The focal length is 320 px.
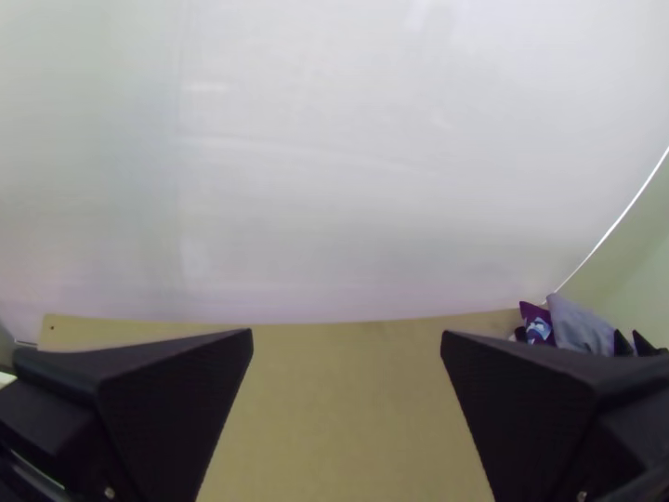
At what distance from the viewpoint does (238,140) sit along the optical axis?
0.406m

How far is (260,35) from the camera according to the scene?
0.310 meters

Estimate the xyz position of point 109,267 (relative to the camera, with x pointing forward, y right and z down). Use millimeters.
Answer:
(497, -426, 28)

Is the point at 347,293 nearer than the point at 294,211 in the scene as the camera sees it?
No

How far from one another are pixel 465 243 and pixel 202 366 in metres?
0.682

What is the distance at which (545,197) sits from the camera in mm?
626

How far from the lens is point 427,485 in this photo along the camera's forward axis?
37.4 centimetres

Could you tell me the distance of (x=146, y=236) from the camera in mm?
476

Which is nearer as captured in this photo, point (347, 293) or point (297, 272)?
point (297, 272)

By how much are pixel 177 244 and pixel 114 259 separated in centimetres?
13.7

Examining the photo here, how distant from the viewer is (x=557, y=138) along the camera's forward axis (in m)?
0.508

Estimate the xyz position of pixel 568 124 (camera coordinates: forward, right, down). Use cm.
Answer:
(48.3, 46.8, -26.0)

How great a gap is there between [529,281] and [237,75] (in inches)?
38.12

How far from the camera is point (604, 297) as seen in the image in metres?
1.212

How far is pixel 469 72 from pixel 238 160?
36.2 cm

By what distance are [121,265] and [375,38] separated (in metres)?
0.559

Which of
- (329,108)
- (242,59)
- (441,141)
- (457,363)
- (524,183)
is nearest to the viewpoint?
(457,363)

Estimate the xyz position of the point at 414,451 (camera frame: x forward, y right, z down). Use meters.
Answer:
(0.414, 0.122, 0.309)

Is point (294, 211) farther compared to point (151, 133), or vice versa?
point (294, 211)

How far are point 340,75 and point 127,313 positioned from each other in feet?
2.031

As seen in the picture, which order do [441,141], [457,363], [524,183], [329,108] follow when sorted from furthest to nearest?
[524,183] → [441,141] → [329,108] → [457,363]

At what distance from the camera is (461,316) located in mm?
646

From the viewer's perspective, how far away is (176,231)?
1.594 feet
